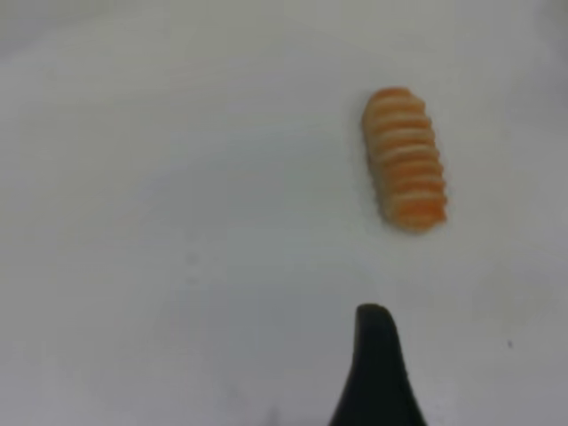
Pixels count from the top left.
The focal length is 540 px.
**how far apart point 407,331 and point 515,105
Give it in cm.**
26.0 centimeters.

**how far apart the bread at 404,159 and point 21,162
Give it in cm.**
38.0 centimeters.

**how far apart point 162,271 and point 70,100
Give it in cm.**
21.9 centimeters.

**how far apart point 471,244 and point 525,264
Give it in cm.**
5.0 centimeters.

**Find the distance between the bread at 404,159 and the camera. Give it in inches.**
19.5 inches.

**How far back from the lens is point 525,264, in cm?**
49.9 centimeters.

